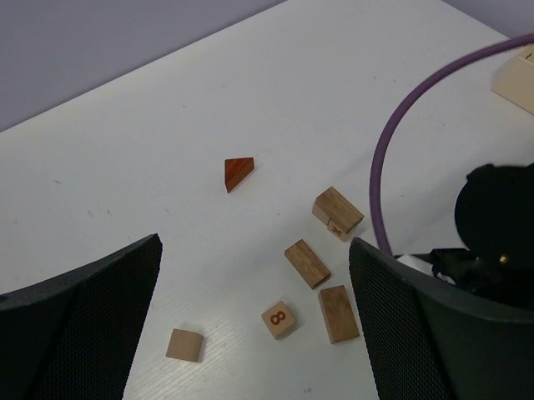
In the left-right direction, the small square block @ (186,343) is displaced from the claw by 84mm to the left.
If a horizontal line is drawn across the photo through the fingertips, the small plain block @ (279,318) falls below it.
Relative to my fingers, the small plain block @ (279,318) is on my right.
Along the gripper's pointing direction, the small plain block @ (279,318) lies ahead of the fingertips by 54mm.
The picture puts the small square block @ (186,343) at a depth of 365mm.
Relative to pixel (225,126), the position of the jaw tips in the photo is lower.
